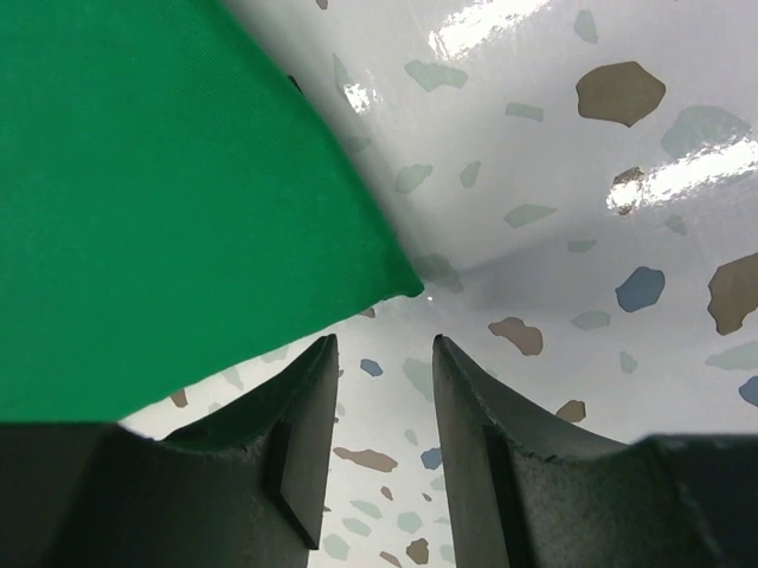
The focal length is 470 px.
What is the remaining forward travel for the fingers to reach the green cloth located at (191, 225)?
~5.9 cm.
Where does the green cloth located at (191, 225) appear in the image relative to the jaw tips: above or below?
Above.
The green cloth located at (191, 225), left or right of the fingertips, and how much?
7.8 cm left.
